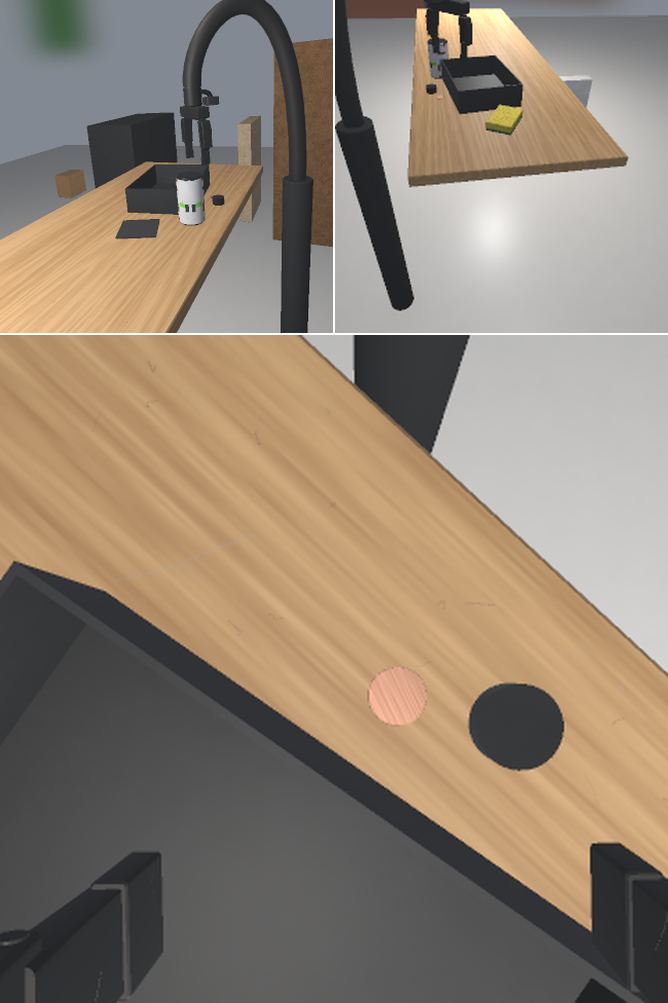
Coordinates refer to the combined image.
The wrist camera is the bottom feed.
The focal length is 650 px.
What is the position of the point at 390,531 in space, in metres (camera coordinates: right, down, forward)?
(0.024, -0.058, 0.269)

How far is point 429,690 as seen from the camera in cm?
26.8

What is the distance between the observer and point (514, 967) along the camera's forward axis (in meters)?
0.262

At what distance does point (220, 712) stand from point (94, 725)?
0.095m

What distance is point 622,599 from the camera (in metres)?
1.050

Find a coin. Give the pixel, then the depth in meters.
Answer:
[397,695], 0.266 meters

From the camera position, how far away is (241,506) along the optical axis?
271 mm

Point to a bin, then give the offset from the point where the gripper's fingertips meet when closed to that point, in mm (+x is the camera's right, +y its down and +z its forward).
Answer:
(151,768), offset (-84, -13, 118)

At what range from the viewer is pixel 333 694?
0.269 meters

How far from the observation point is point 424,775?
26.7cm

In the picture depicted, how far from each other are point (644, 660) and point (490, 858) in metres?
0.104

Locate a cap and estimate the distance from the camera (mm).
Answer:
[516,725], 246 mm

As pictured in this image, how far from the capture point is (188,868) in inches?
10.54

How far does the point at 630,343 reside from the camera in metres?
1.053

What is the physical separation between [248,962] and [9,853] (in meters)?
0.107

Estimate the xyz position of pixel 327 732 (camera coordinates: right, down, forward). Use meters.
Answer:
(-0.003, 0.026, 0.269)

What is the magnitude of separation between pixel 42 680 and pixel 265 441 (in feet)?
0.439
